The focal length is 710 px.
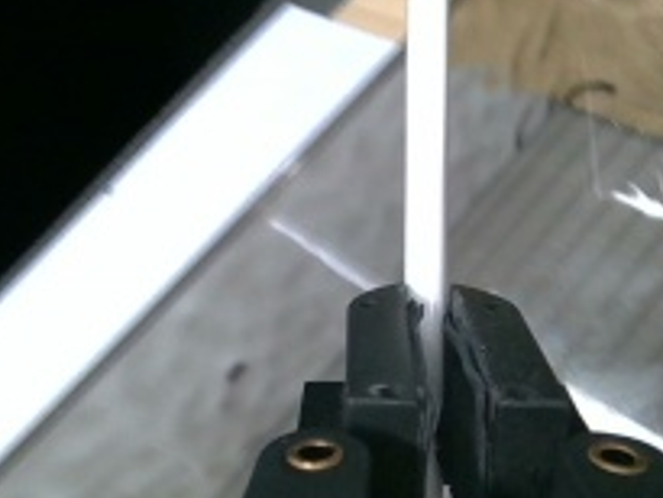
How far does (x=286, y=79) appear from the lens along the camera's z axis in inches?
12.41

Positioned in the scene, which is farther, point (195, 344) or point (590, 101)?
point (590, 101)

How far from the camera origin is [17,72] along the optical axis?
3.318ft

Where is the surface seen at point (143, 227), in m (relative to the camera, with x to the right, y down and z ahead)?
(-0.078, -0.008, 0.296)

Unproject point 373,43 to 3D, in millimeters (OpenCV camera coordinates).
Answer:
(18, -88, 308)

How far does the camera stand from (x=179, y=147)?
31.5cm

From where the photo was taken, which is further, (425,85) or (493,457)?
(425,85)

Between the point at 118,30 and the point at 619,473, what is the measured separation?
115.6 cm

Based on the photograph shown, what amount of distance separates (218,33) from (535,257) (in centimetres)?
112.8

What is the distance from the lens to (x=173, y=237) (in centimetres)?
28.7

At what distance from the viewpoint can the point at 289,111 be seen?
0.997 ft

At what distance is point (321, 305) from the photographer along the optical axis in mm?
212

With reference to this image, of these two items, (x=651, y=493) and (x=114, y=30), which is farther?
(x=114, y=30)

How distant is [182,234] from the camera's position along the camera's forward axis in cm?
28.6

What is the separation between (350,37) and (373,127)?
0.445 ft

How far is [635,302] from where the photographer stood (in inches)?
7.98

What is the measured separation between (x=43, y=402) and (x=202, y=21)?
1.054 m

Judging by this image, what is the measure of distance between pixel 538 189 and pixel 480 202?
0.065ft

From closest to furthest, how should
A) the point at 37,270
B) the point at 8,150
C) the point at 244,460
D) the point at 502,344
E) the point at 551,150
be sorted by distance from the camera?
the point at 502,344, the point at 244,460, the point at 551,150, the point at 37,270, the point at 8,150

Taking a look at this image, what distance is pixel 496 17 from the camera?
209 mm

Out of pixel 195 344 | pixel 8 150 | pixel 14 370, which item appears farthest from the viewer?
pixel 8 150

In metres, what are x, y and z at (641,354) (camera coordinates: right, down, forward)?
(0.088, 0.030, 0.194)

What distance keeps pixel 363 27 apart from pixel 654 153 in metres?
0.162
